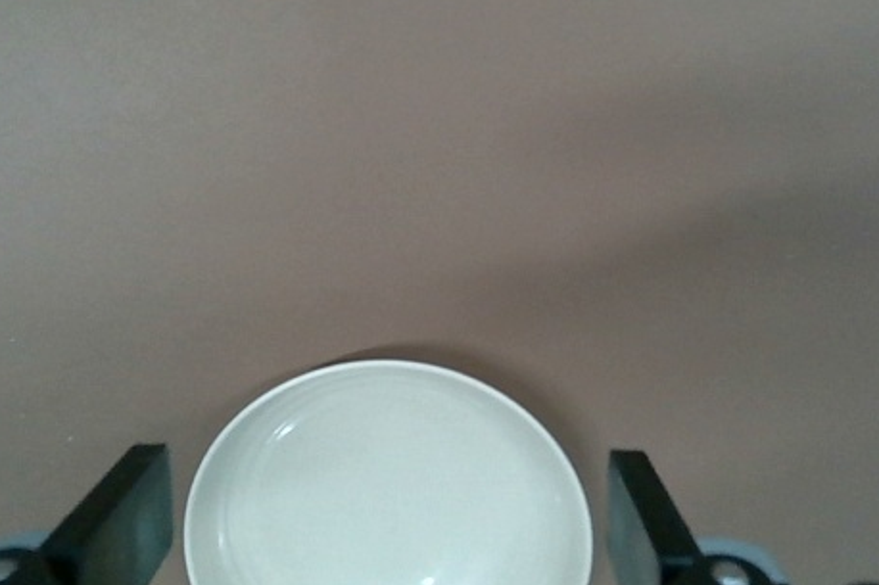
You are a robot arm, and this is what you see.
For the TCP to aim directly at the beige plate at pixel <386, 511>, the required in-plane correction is 2 centimeters left and 12 centimeters down.
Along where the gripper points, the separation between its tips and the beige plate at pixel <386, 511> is 20 centimeters.
